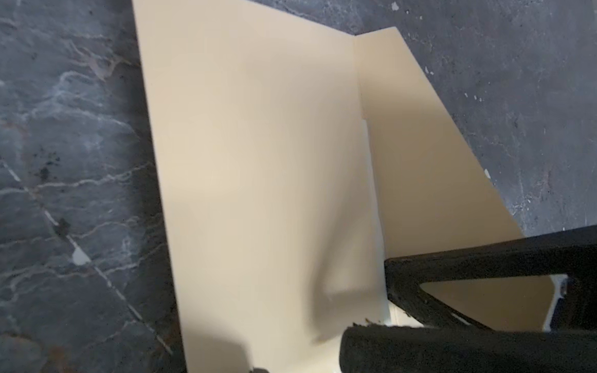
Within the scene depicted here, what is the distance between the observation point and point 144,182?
88mm

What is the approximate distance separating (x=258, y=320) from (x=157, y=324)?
0.032 meters

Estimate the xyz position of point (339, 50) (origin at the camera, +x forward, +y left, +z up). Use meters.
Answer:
(0.150, -0.014, 0.052)

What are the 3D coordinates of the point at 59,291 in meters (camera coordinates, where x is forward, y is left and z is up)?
(0.070, 0.056, -0.023)

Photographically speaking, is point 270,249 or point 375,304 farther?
point 375,304

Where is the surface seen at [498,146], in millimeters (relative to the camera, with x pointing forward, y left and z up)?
(274, -130, 24)

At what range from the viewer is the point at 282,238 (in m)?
0.116

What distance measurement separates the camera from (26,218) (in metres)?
0.067

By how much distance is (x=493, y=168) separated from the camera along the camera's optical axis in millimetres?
264

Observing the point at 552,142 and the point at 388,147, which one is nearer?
the point at 388,147

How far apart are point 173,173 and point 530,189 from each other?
30.1 cm

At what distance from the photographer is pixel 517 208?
0.943ft

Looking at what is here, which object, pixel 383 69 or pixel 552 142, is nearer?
pixel 383 69

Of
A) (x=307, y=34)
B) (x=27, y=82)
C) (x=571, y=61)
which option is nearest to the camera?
(x=27, y=82)

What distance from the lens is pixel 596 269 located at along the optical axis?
13.5 centimetres

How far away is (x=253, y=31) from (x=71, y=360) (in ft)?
0.348

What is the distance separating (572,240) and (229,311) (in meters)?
0.117

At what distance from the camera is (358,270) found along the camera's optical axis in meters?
0.143

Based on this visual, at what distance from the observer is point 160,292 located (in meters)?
0.088

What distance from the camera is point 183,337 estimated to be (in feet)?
0.292

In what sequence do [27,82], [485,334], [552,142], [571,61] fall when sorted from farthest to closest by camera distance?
1. [571,61]
2. [552,142]
3. [485,334]
4. [27,82]

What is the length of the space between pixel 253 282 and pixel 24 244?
6.4cm

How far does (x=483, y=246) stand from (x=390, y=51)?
81 millimetres
